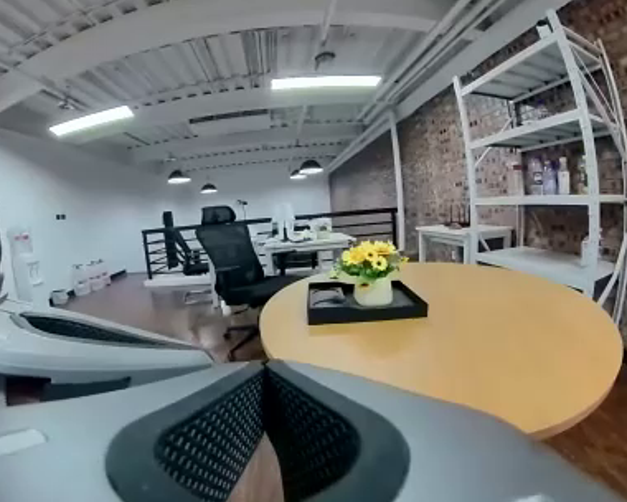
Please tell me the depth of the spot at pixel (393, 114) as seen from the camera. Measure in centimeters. 379.3 cm.
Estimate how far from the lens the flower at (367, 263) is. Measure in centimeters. 66.4 cm.
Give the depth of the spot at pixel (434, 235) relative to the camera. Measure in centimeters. 250.9 cm.
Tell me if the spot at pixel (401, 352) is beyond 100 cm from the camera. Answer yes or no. No.
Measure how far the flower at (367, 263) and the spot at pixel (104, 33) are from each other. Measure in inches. 110.1 in.
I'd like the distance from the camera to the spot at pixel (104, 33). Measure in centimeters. 125.4 cm.
